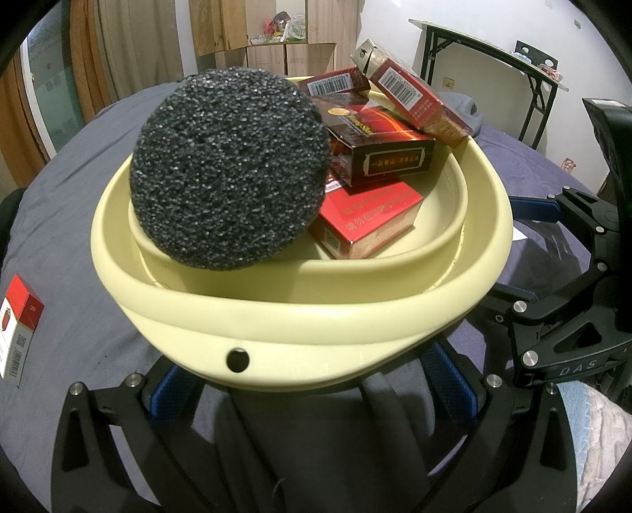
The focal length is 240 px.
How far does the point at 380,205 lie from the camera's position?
4.32 inches

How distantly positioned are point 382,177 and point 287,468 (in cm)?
14.2

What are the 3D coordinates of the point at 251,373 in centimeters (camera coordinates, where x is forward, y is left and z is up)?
(5.4, 1.4, -2.7)

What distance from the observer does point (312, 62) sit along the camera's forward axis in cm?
124.0

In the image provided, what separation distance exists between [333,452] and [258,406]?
0.117 feet

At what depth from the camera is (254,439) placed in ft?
0.25

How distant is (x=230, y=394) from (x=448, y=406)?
0.287ft

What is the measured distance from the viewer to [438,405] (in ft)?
0.26

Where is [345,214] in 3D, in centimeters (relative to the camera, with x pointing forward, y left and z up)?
(10.7, -1.6, 2.2)

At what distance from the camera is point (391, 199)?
0.369ft

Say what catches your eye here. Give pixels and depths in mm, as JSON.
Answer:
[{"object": "pale yellow plastic basin", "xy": [300, 316], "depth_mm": 57}]

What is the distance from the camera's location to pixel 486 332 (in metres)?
0.11

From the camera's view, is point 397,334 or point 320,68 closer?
point 397,334

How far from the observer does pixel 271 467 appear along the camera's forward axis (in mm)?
69

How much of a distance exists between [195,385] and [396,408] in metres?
0.08

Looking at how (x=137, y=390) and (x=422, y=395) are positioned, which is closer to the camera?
(x=137, y=390)

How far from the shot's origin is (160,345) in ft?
0.19

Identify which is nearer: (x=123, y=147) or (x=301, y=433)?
(x=301, y=433)
